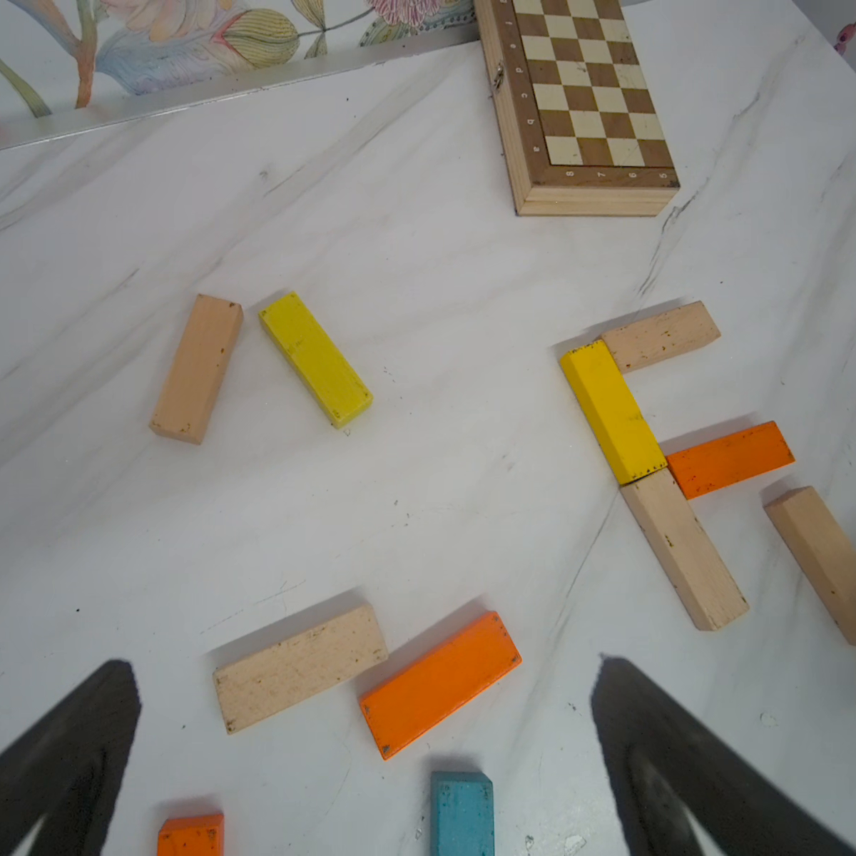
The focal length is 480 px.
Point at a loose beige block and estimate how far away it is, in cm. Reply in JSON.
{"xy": [302, 668], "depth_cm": 25.2}
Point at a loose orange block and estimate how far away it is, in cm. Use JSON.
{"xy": [439, 682], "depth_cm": 25.7}
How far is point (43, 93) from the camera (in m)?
0.372
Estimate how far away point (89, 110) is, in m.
0.386
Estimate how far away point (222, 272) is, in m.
0.337
